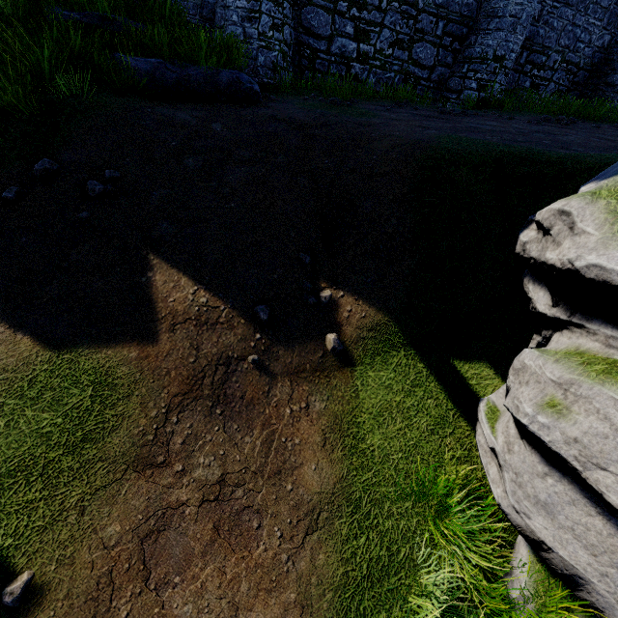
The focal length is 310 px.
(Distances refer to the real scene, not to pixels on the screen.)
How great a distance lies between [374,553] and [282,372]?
9.00ft

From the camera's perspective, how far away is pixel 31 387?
388cm

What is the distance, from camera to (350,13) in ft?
38.9

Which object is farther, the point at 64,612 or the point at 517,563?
the point at 517,563

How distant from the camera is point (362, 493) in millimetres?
4477

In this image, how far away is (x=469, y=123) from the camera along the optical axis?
862 centimetres

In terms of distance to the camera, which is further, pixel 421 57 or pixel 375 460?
pixel 421 57

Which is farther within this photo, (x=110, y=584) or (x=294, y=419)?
(x=294, y=419)

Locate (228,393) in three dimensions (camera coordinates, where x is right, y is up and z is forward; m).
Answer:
(-1.19, -1.25, 4.56)

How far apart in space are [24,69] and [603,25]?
76.5ft

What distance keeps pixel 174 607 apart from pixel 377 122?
9.59 m

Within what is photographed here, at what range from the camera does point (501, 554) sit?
416 cm

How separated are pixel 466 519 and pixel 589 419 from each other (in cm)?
260

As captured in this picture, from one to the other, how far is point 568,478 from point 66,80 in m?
9.63

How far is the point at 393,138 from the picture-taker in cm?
677

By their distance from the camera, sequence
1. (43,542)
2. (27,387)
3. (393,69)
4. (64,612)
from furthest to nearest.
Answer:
1. (393,69)
2. (27,387)
3. (43,542)
4. (64,612)

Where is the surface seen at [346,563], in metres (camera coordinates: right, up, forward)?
(0.48, -3.26, 3.95)

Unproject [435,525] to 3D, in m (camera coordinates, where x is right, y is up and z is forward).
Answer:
(1.76, -3.02, 4.30)

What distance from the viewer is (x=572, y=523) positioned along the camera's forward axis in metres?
2.99

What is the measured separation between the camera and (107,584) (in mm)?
3193

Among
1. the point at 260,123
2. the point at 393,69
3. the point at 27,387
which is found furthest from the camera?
the point at 393,69

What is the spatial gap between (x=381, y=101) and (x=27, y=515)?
13673 mm

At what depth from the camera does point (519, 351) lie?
17.0ft
